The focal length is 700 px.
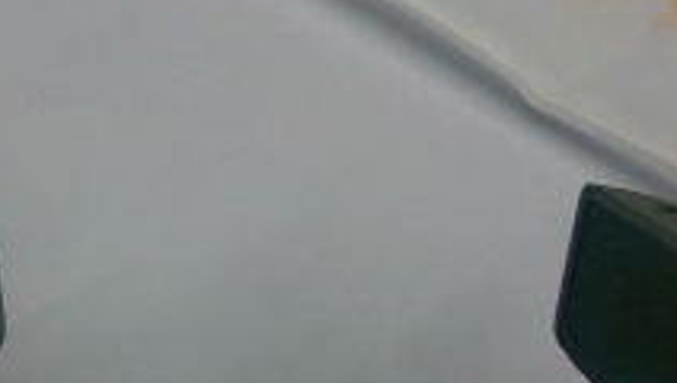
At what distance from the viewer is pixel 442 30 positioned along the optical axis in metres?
0.21

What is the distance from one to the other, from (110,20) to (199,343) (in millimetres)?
128

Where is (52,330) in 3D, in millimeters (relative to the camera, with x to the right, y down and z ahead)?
(-60, 29, 137)

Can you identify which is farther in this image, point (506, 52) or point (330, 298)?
point (506, 52)

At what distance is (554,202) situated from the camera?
179 mm

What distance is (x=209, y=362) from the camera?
0.447ft

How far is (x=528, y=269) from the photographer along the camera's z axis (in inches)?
6.41

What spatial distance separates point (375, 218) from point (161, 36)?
0.321 feet

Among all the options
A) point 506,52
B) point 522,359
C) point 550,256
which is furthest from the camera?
point 506,52

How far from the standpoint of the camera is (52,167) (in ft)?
0.56

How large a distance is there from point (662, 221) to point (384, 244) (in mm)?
78

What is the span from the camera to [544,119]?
0.20 m

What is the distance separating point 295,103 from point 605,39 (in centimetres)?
9.2

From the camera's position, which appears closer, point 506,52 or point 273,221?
point 273,221

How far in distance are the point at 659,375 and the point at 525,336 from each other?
6.4 cm

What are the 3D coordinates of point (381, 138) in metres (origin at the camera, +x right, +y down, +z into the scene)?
(0.011, -0.014, 0.191)

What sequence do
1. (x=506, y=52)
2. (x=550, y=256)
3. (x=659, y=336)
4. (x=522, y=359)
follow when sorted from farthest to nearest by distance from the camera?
(x=506, y=52) > (x=550, y=256) > (x=522, y=359) > (x=659, y=336)

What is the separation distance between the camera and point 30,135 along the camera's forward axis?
0.587ft

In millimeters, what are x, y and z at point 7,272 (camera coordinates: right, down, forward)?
(-75, 18, 147)

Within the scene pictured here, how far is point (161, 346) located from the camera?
0.14m

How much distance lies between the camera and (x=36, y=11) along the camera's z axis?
0.22 meters

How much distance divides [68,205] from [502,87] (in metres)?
0.12

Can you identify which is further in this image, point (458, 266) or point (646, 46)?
point (646, 46)
